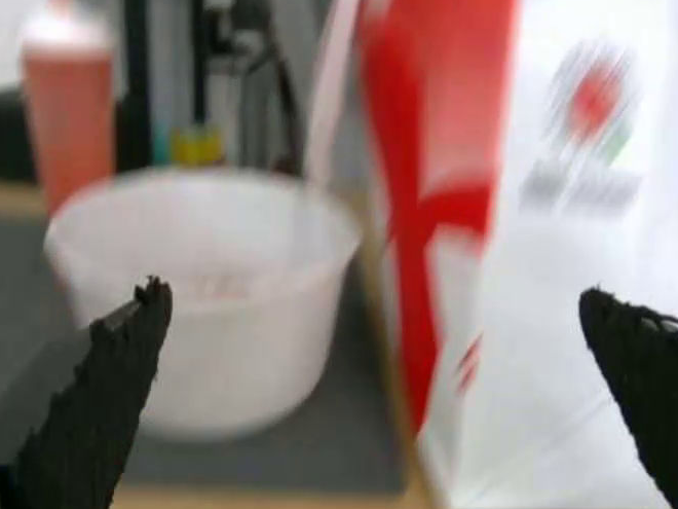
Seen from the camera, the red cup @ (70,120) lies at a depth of 46.3 centimetres.
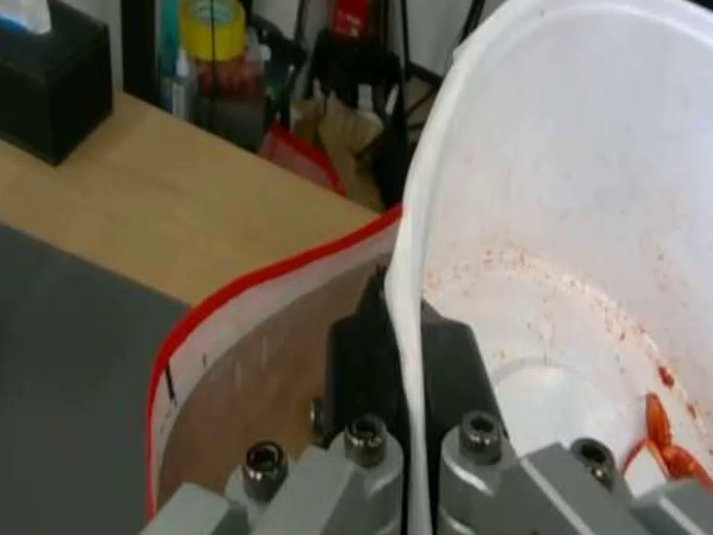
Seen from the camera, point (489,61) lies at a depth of 15.3 centimetres.
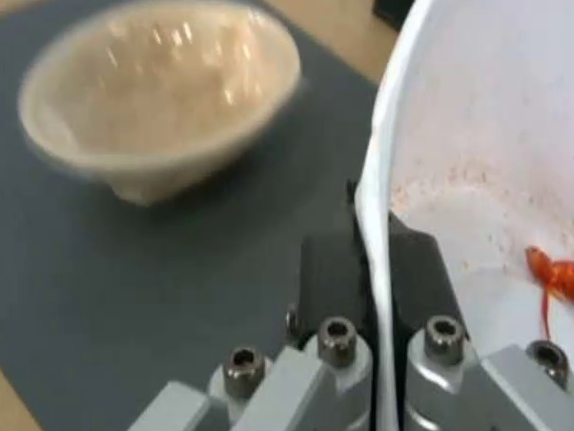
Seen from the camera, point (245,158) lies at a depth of 42.7 centimetres.
